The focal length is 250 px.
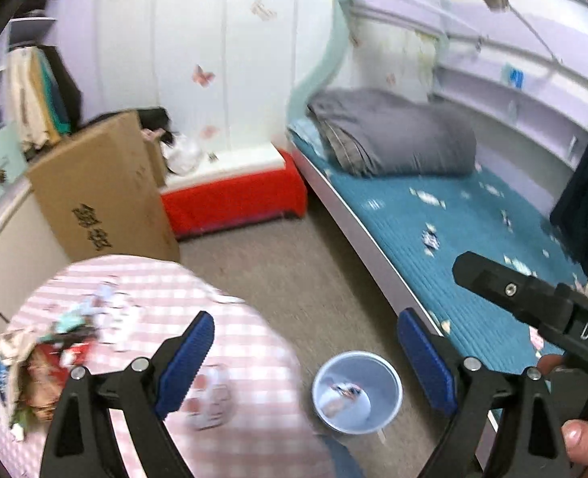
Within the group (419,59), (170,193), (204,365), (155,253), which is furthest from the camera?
(419,59)

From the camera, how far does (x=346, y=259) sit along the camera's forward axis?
50.25 inches

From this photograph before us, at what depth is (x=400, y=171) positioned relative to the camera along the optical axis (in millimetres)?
1035

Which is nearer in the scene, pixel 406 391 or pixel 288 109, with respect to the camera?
pixel 406 391

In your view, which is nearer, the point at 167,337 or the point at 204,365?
the point at 204,365

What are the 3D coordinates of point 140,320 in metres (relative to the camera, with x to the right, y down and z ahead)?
(-0.182, 0.094, 0.239)

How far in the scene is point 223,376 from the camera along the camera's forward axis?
19.8cm

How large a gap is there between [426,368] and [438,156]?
4.040 feet

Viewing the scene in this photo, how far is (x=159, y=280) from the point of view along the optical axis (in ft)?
0.932

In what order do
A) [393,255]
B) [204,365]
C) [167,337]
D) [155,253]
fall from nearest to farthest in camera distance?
[204,365], [167,337], [393,255], [155,253]

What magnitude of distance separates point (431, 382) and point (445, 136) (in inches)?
50.74

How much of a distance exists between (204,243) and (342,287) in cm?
81.3

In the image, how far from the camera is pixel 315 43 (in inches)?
44.29

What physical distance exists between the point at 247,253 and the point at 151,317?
1.078 metres

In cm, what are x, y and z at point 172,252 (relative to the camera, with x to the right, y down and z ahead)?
(-61.0, 6.2, 113.4)

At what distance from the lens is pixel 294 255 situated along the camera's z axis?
130.5 cm

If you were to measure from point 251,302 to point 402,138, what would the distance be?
1.002 metres

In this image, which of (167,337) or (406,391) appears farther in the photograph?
(406,391)

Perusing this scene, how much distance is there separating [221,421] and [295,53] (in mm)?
1580

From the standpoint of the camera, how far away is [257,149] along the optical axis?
1.428 metres

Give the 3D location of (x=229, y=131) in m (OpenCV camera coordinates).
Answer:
(-0.394, -0.651, 1.373)

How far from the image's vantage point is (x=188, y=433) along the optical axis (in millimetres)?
152

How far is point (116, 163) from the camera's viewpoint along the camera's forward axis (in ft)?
2.106
